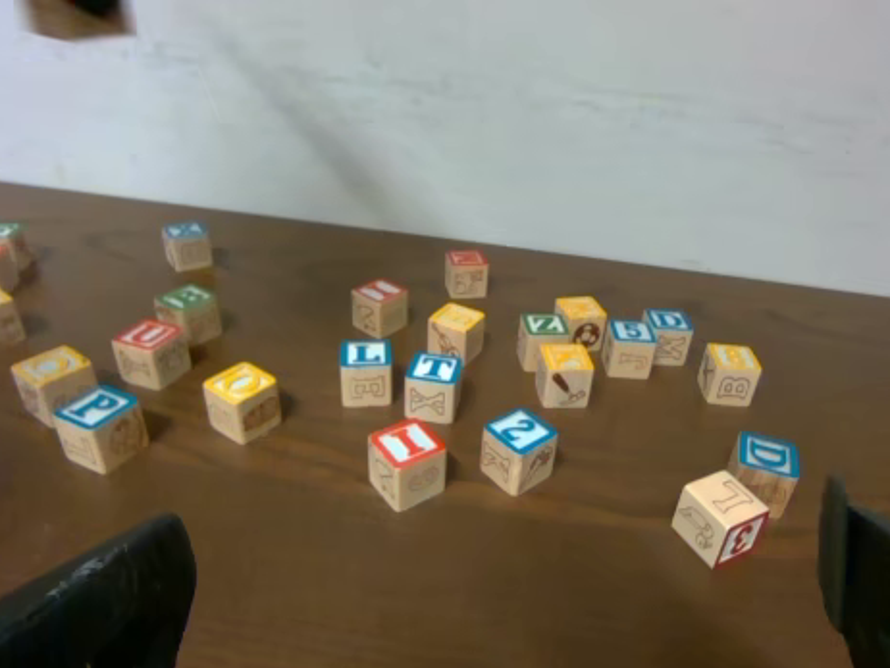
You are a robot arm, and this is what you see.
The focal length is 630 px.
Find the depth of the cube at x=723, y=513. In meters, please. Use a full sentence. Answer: The depth of the cube at x=723, y=513 is 0.298 meters.
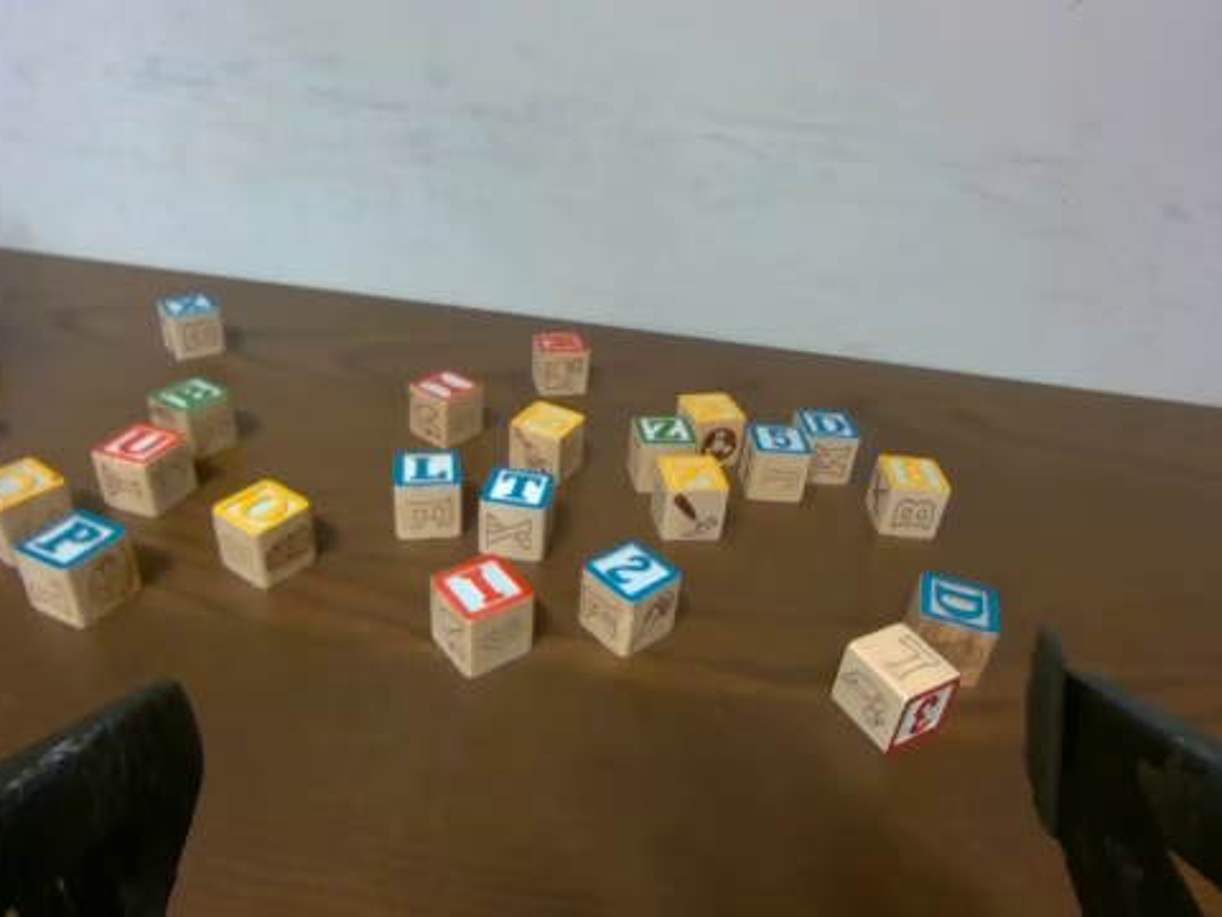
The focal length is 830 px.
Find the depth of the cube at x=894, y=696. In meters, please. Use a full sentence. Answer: The depth of the cube at x=894, y=696 is 0.294 meters.
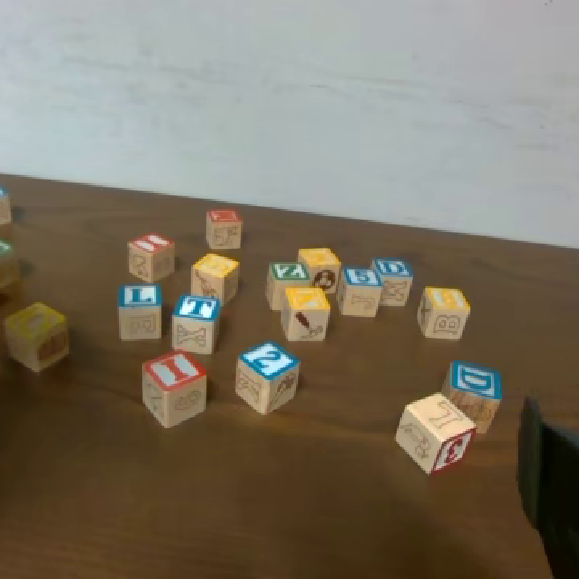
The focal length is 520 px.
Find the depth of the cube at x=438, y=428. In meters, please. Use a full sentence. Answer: The depth of the cube at x=438, y=428 is 0.298 meters.
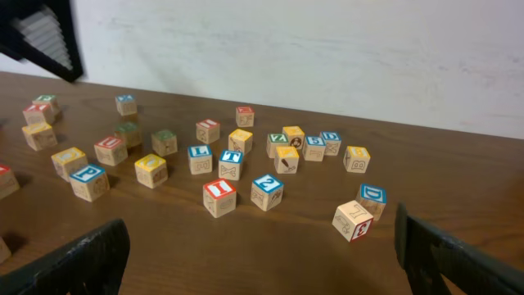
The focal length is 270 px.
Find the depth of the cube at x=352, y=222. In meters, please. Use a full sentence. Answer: The depth of the cube at x=352, y=222 is 0.294 meters.
